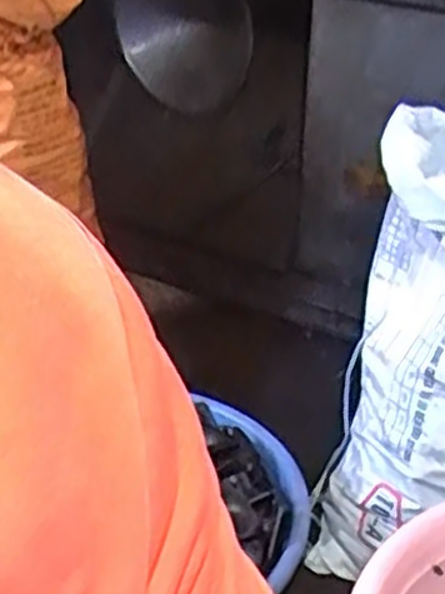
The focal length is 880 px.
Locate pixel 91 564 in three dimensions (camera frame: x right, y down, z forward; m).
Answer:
(-0.033, 0.067, 0.212)

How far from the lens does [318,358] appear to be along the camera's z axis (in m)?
2.197

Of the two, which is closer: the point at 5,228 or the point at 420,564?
the point at 5,228

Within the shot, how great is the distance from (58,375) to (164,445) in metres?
0.041

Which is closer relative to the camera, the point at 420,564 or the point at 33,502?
the point at 33,502

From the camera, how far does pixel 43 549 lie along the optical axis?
20.2cm

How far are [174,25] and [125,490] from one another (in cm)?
222.9

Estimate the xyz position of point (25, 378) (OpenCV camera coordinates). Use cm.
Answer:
(-4.5, 1.9, 20.2)

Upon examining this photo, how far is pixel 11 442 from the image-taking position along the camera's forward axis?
0.646 feet

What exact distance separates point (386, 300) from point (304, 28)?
940 mm

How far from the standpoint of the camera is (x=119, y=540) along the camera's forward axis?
216 millimetres

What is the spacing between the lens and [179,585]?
23.6 centimetres

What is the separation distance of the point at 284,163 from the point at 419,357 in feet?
3.454

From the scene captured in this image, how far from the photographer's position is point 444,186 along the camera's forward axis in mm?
1265

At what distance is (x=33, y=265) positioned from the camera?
0.211m

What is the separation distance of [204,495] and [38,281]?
8.2cm

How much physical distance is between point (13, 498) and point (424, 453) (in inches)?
47.16

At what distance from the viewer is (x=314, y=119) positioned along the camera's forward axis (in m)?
2.185

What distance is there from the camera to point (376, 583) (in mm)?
779

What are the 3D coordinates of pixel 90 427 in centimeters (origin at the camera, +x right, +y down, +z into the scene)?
(-3.2, 3.1, 20.9)
